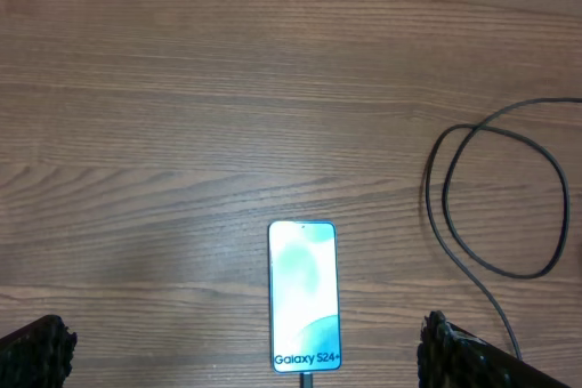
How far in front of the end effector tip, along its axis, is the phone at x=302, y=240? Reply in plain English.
Roughly 27.9 cm ahead of the tips.

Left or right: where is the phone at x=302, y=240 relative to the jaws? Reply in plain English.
It's right for the phone at x=302, y=240.

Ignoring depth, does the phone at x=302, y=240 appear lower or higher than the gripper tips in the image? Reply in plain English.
In the image, the phone at x=302, y=240 appears higher than the gripper tips.

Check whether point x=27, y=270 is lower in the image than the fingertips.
No.

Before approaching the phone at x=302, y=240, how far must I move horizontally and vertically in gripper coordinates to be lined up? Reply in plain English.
You'd move 5.8 cm to the right and 14.1 cm down.

